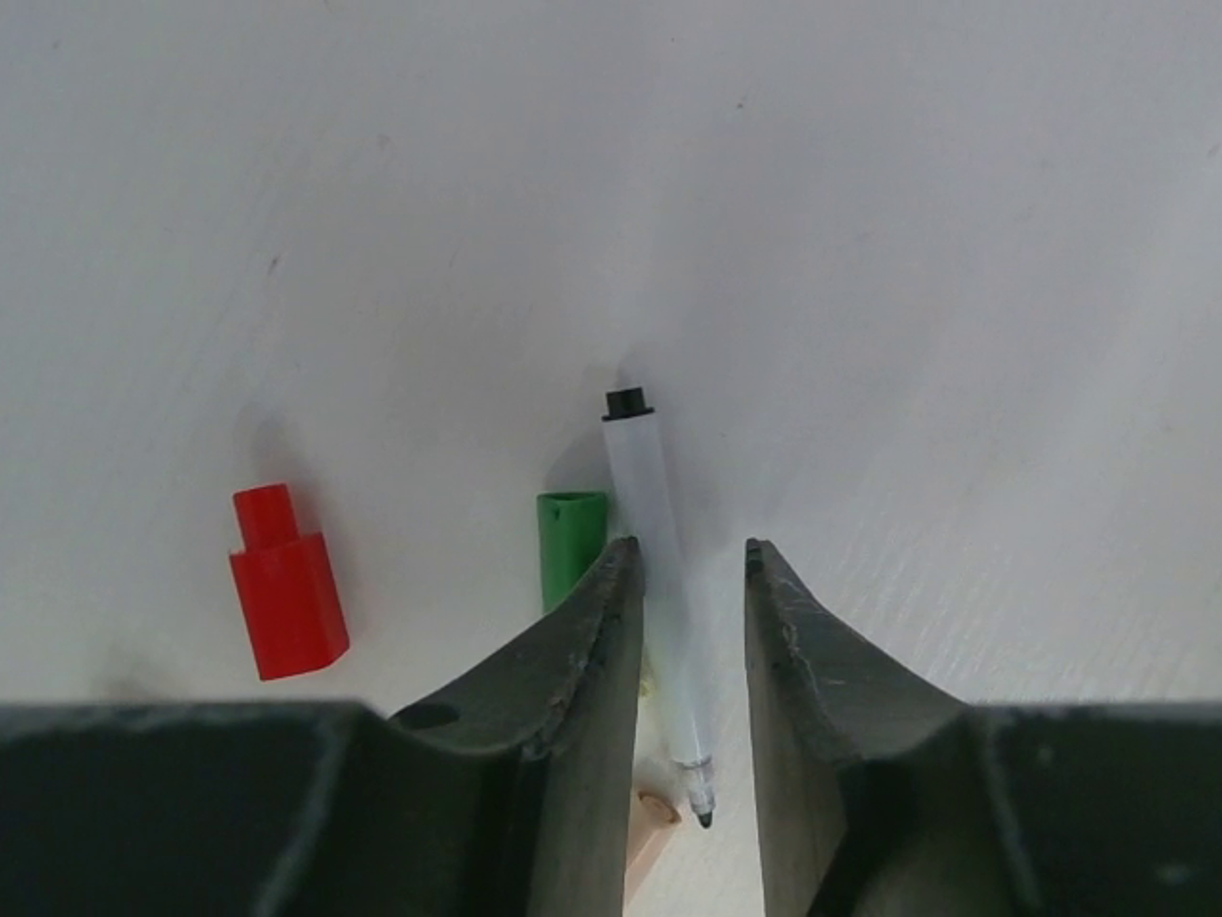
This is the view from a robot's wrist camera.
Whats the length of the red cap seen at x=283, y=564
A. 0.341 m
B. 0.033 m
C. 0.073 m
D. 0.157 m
B
